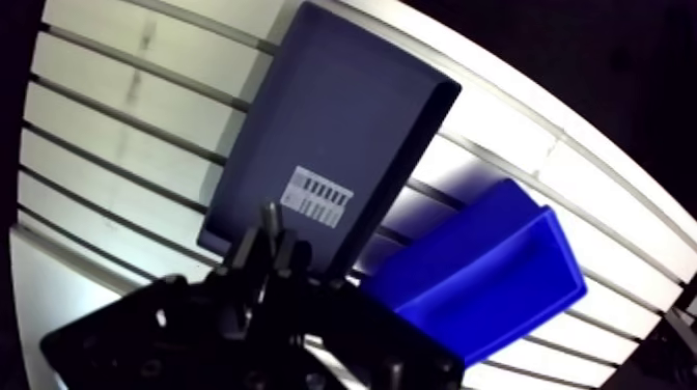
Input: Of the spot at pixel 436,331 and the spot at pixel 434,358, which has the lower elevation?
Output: The spot at pixel 436,331 is lower.
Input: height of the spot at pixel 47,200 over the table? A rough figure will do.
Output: Its height is 0.00m.
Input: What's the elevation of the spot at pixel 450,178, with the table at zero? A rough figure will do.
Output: Its height is 0.00m.
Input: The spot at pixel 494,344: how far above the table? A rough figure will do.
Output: It's 0.07m up.
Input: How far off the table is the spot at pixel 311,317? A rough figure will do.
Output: It's 0.21m up.
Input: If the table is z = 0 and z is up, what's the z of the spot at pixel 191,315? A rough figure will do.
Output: It's 0.22m up.
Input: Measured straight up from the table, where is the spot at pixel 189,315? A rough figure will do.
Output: Its height is 0.22m.
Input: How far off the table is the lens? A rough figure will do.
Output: It's 0.30m up.
